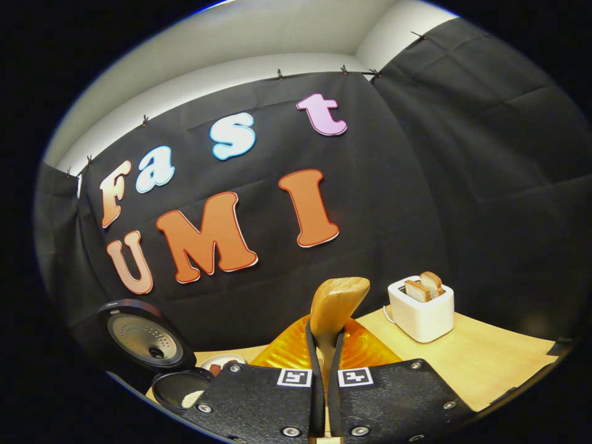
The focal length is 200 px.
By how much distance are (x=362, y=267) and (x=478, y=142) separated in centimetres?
72.4

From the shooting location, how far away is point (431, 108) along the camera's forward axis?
0.56m

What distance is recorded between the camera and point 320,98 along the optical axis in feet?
2.42

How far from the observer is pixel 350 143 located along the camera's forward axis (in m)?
0.73

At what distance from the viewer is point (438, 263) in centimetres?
69.7

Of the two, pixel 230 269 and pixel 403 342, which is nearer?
pixel 403 342

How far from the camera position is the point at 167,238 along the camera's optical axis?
655 mm

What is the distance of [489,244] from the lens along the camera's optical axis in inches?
18.53

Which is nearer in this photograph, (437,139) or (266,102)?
(437,139)

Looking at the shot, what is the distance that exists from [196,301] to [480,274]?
1171 mm

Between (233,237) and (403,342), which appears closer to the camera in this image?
(403,342)

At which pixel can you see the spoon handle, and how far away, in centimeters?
(336, 305), 9.9 centimeters

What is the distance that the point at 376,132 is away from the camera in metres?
0.74

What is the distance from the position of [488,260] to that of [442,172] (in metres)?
0.46

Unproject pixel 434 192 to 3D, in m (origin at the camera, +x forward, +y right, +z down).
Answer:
(0.701, 0.603, -0.153)

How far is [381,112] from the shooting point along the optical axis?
0.75m

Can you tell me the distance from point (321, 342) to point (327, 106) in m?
0.94

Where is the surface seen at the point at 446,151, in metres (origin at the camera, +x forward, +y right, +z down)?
(0.580, 0.603, -0.341)
